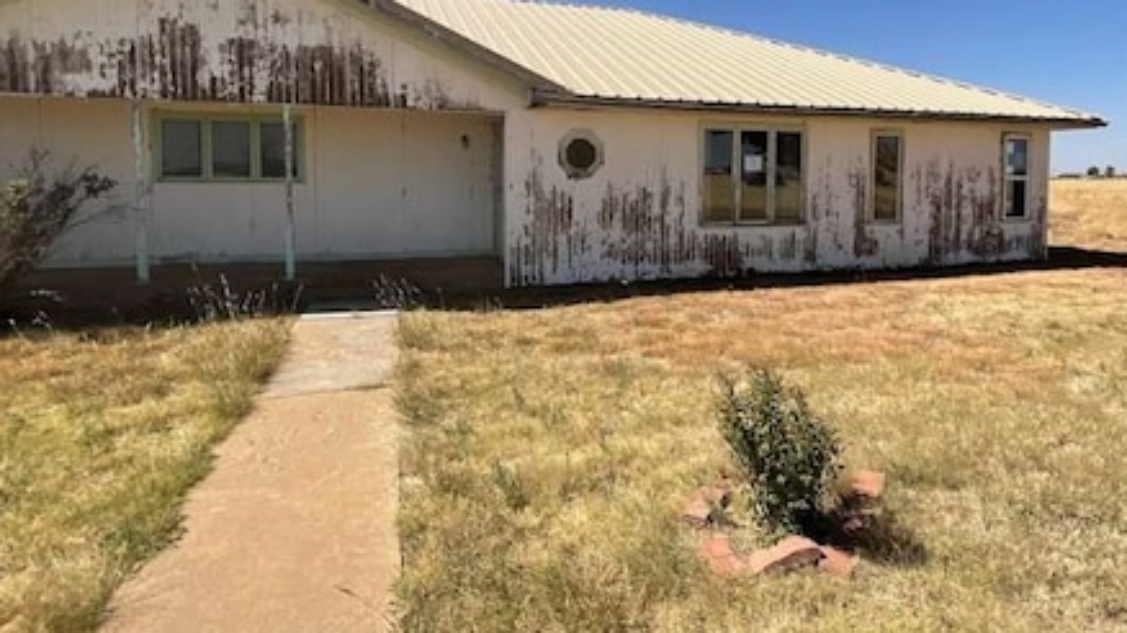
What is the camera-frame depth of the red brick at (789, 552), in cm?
348.6
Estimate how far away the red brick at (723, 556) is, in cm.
353.3
